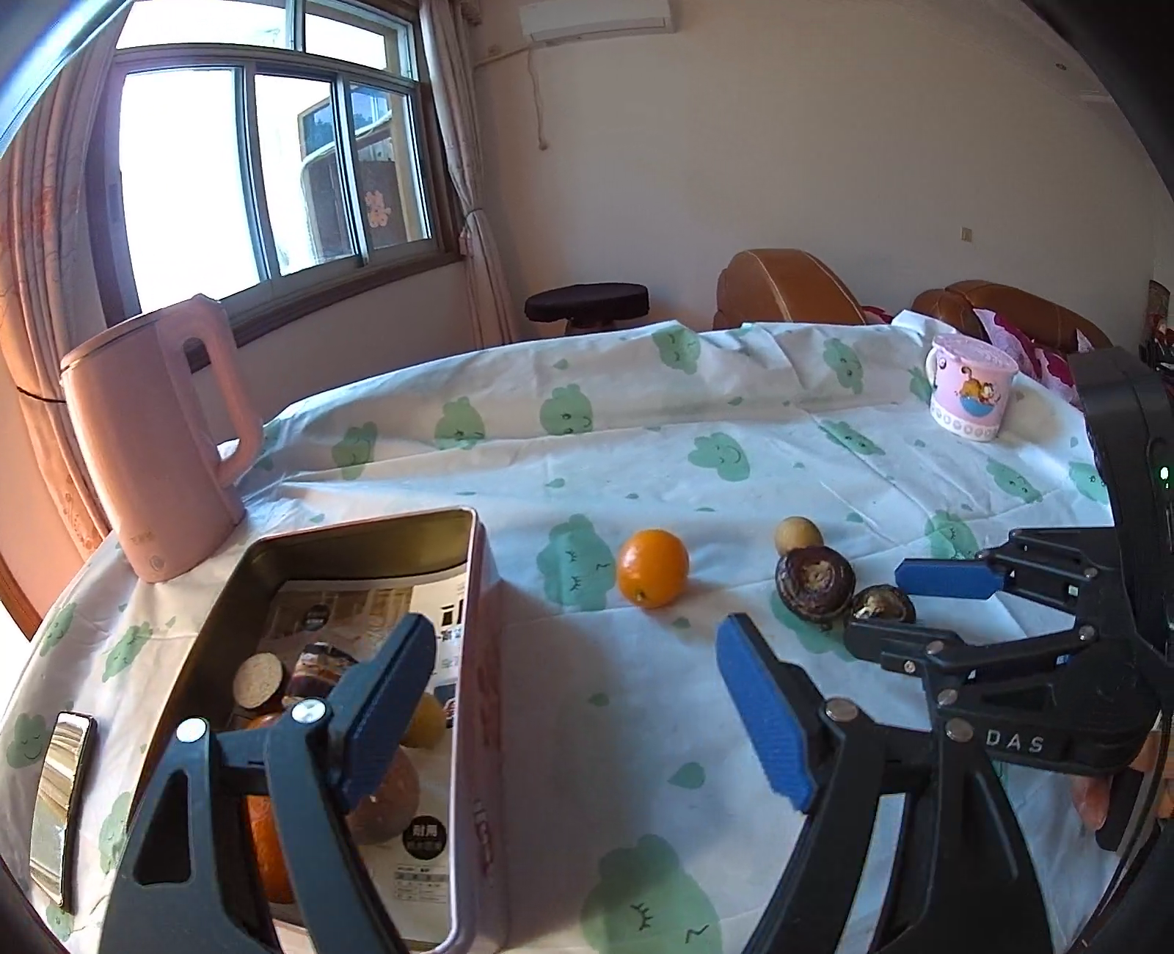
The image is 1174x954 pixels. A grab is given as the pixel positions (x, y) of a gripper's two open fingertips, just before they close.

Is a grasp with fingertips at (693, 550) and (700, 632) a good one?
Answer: No

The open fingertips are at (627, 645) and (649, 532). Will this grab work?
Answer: Yes

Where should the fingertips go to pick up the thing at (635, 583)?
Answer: [[596, 583], [707, 583]]

